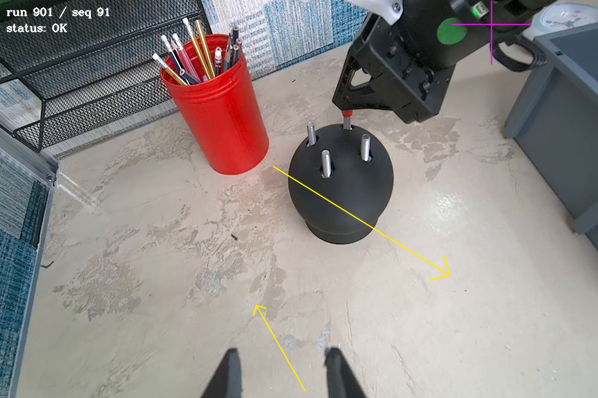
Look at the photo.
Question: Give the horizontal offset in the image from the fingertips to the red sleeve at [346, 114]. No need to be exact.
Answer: Right: 60 millimeters.

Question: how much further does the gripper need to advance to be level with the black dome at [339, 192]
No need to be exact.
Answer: 189 millimeters.

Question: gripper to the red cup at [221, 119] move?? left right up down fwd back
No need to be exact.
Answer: Left: 82 millimeters, then up: 8 millimeters, then forward: 311 millimeters.

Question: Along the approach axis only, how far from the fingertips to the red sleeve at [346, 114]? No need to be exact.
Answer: 228 millimeters.

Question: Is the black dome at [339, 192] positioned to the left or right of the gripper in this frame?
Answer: Right.

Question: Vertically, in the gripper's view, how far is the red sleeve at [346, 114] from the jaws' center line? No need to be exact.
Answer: Up: 31 millimeters.

